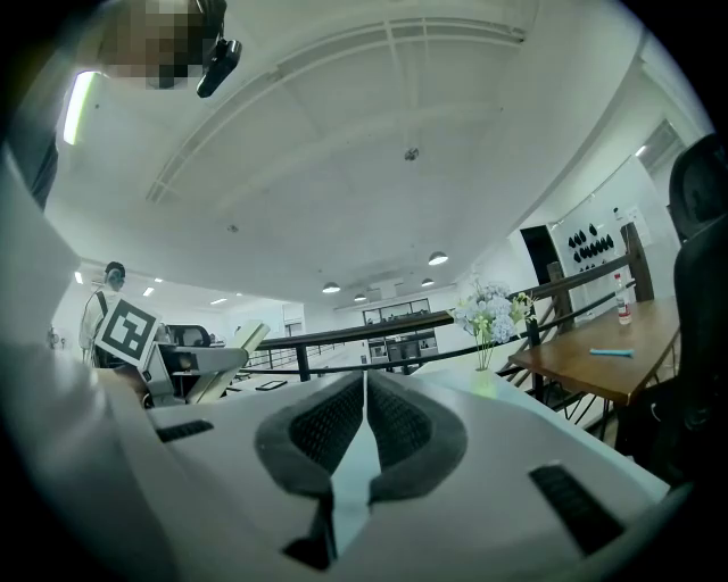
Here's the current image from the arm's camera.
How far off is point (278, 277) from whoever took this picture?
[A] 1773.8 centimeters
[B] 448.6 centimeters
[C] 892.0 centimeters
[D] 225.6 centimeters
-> B
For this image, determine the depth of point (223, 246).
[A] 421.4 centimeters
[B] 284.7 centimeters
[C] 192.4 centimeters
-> B
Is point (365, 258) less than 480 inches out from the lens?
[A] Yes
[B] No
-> A
